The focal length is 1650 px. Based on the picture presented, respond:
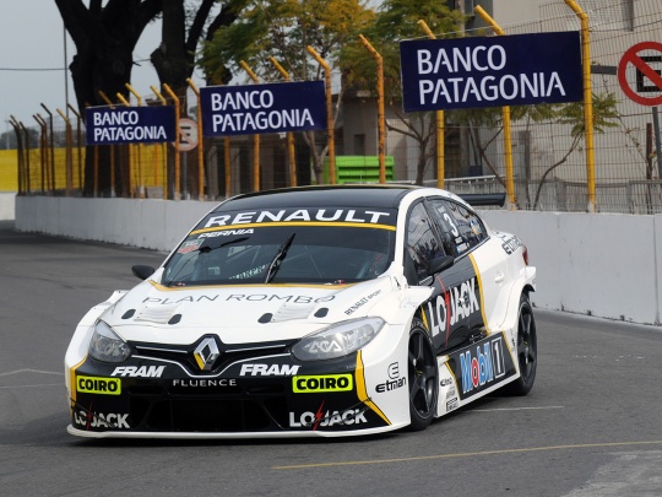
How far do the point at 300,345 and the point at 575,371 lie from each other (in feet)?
12.9

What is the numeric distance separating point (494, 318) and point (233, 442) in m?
2.26

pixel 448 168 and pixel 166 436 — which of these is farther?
pixel 448 168

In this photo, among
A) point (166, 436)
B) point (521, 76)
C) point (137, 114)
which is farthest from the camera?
point (137, 114)

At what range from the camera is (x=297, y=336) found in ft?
26.7

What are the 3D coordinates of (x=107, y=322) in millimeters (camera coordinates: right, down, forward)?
(-1172, 385, 8628)

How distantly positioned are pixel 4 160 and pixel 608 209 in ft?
211

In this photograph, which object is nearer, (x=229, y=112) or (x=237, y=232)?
(x=237, y=232)

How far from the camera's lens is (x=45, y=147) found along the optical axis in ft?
148

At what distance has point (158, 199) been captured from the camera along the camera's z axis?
3291cm

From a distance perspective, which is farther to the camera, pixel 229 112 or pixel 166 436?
pixel 229 112

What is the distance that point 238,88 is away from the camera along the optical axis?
88.9 ft

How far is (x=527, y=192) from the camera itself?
715 inches

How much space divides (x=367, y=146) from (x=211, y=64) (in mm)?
5532

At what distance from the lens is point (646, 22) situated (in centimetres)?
1603

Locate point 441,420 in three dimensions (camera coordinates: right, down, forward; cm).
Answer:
(62, 95, 915)

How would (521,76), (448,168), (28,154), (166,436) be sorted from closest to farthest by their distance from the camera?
(166,436)
(521,76)
(448,168)
(28,154)

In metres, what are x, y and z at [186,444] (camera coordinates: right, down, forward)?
(-0.74, 1.01, 8.44)

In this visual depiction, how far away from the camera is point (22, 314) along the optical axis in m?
17.6

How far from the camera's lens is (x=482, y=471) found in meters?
7.30

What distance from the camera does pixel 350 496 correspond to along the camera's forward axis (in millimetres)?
6805

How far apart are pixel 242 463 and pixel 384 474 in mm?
805

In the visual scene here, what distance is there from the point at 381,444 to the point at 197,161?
22917mm
